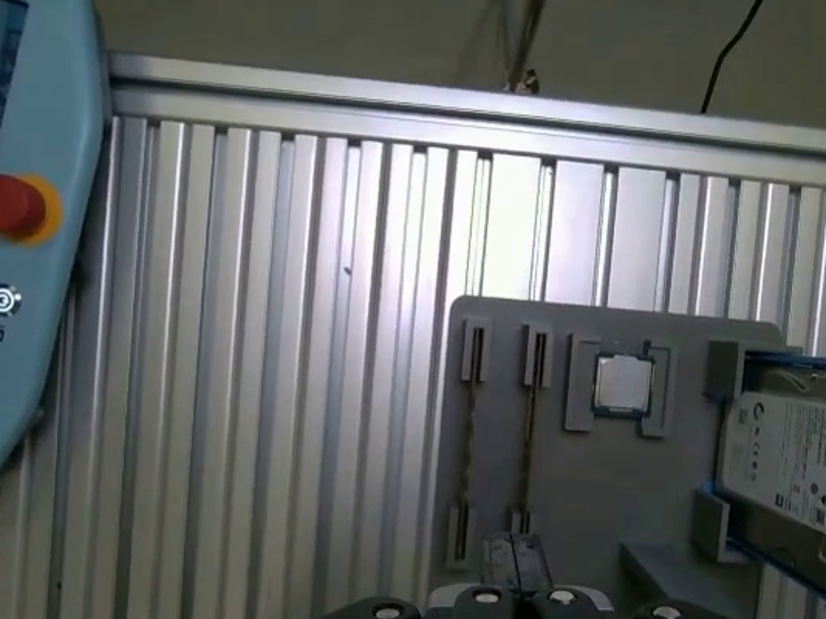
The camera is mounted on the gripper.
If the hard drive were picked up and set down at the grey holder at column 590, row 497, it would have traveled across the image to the left.
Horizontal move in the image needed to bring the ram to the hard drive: right.
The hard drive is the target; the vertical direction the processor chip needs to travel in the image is down.
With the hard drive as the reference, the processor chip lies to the left in the picture.
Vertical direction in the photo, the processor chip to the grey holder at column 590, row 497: down.
